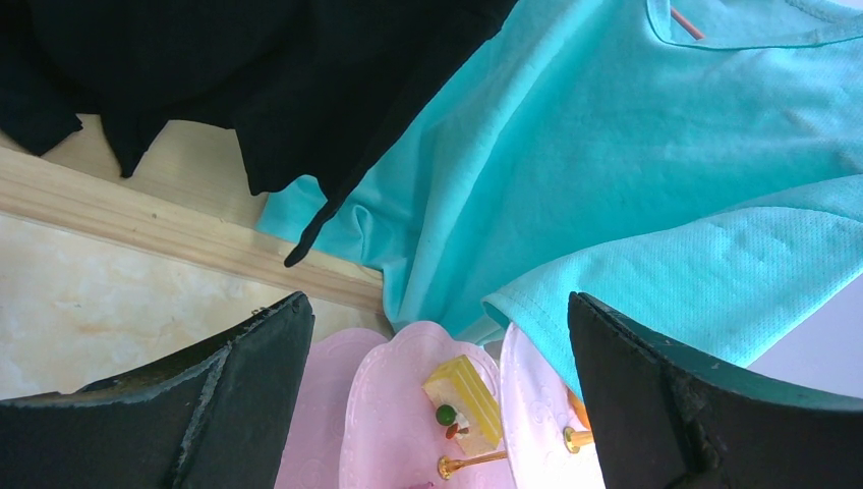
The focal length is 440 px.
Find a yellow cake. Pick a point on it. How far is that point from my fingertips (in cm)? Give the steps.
Where the fingertips would meet: at (438, 301), depth ≈ 14.9 cm
Yellow cake: at (454, 387), depth ≈ 31.2 cm
Forward = object depth - fingertip depth = 31.2 - 14.9 = 16.3 cm
Right of the fingertips ≈ 1.1 cm
Down from the fingertips ≈ 8.2 cm
Total distance = √(forward² + right² + down²) = √(16.3² + 1.1² + 8.2²) = 18.3 cm
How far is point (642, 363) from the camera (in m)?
0.094
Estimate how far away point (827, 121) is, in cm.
20.4
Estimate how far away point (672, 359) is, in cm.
8.8
